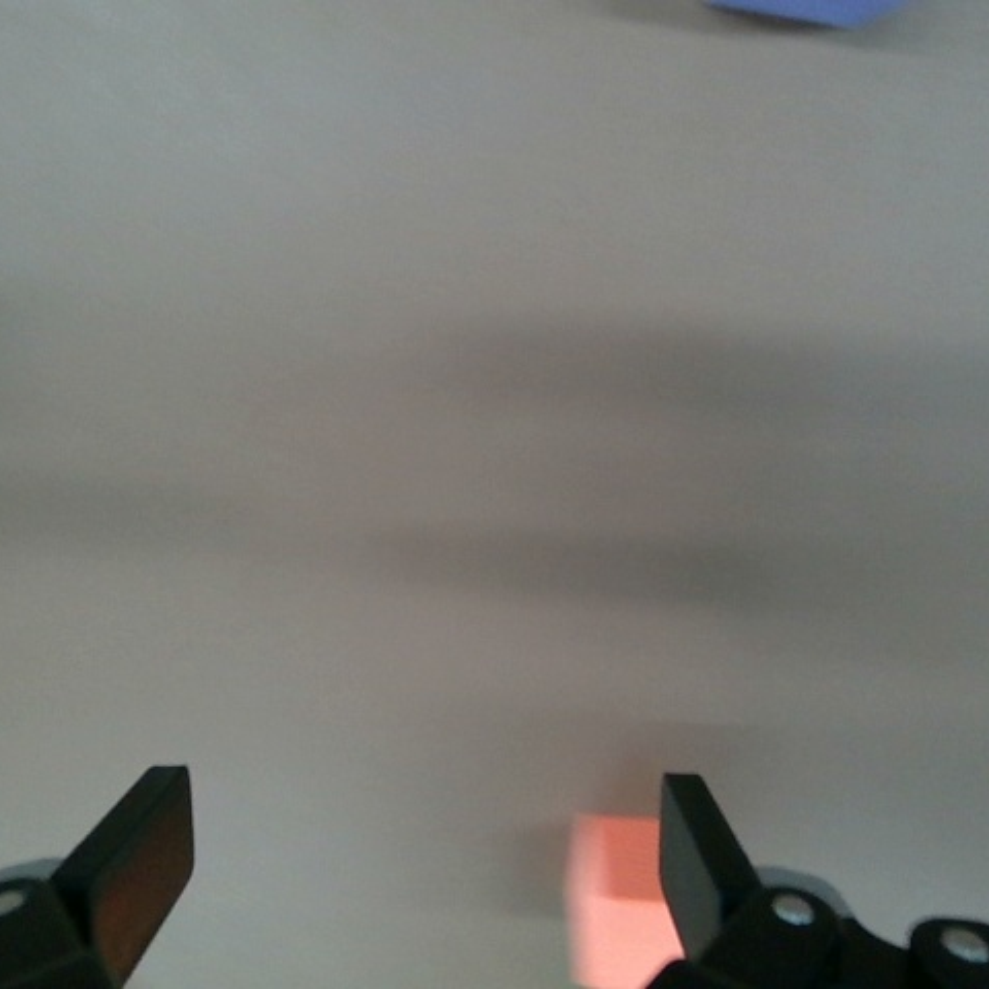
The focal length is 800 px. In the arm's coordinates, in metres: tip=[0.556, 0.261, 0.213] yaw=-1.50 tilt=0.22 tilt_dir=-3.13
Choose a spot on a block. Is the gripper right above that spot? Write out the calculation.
Block: at (619, 922)
Going straight down, the gripper lands at: (462, 470)
Error right in the image: about 0.076 m
Error up in the image: about -0.220 m
Image right, in the arm's axes = (cos(yaw), sin(yaw)) = (cos(-1.50), sin(-1.50)) = (0.071, -0.997)
Image up, in the arm's axes = (-sin(yaw), cos(yaw)) = (0.997, 0.071)
Move = error right * image right + error up * image up = 0.076 * (0.071, -0.997) + (-0.220) * (0.997, 0.071) = (-0.214, -0.091) m
New position = tip + move = (0.556, 0.261) + (-0.214, -0.091) = (0.342, 0.170) m
Length of the move = sqrt((-0.214)^2 + (-0.091)^2) = 0.233 m
Lined up (within 0.02 m)? 0.233 >= 0.02, so no
